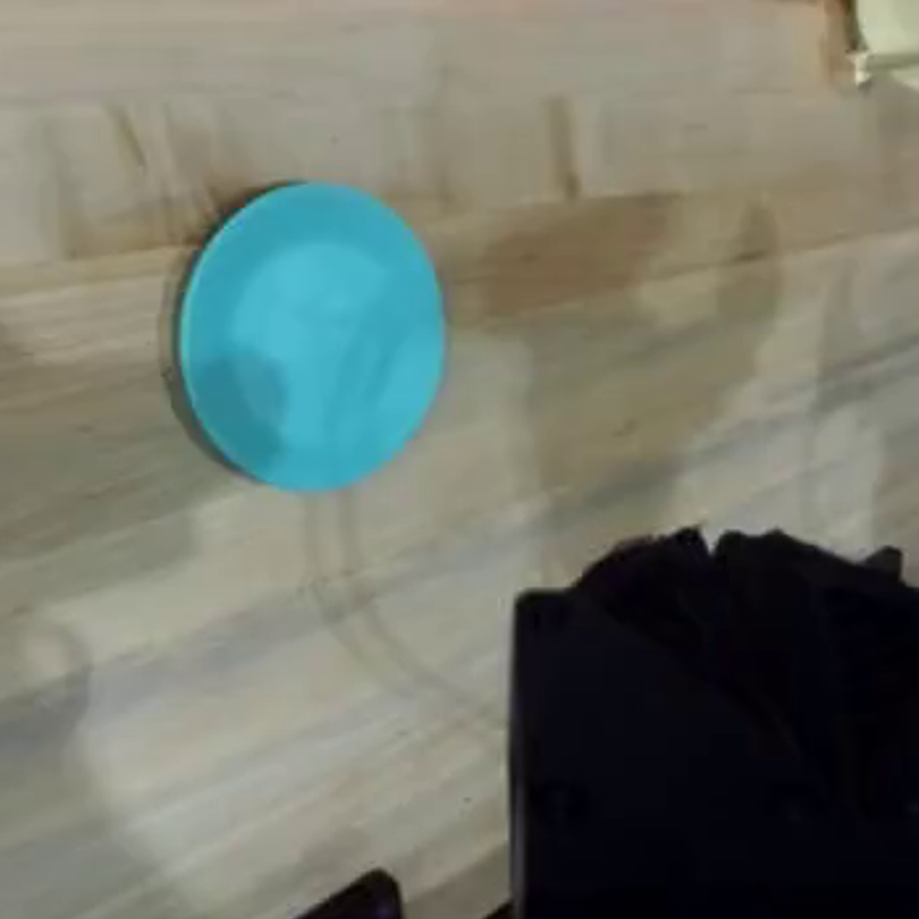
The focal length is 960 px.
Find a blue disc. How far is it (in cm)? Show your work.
Position in the image: (314, 304)
Edges: (310, 185), (310, 488)
Apparent span = 488 - 185 = 303 px
Actual span: about 11.2 cm
Distance = focal length * actual span / apparent span = 960 * 11.2 / 303 = 35.5 cm
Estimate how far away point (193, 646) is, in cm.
35.8
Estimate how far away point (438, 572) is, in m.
0.434
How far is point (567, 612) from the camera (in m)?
0.159
